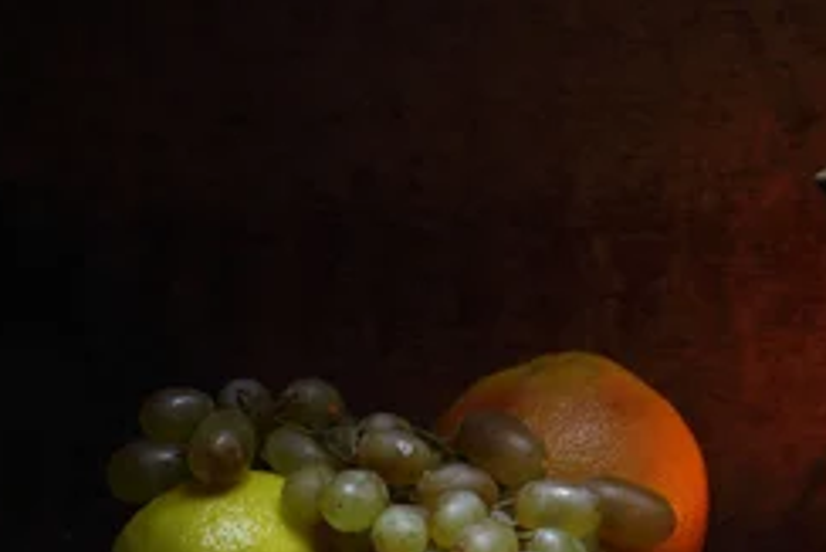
Find the depth of the bunch of green grapes at 394,482.
A. 0.4 meters
B. 0.7 meters
C. 1.3 meters
C
How far off is point 164,171 from whoever took this picture?
A. 1.0 meters
B. 1.5 meters
B
Let me know the depth of point 736,38.
A. 0.5 meters
B. 0.8 meters
C. 1.5 meters
C
Can you measure point 736,38 to point 164,171?
A. 0.2 meters
B. 0.4 meters
C. 2.0 meters
D. 0.9 meters
A
